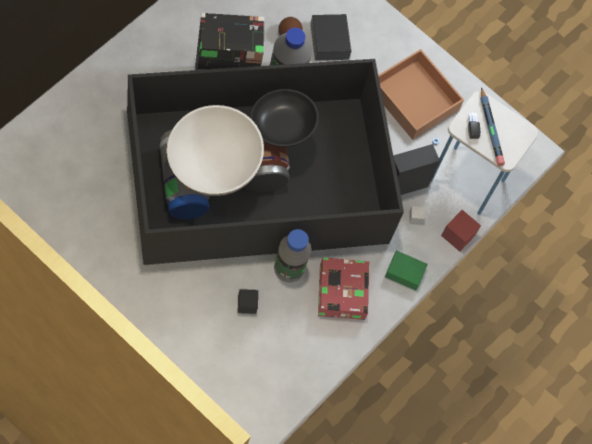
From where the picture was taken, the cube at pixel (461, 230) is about 7.2ft away.
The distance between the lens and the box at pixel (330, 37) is 7.6ft.
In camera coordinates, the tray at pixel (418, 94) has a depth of 7.6ft.
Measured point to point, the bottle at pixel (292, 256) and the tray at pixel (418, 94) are 1.3ft apart.
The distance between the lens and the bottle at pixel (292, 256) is 6.8ft.
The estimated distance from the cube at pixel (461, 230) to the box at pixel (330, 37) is 1.3ft.
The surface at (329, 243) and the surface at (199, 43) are 1.2ft apart.
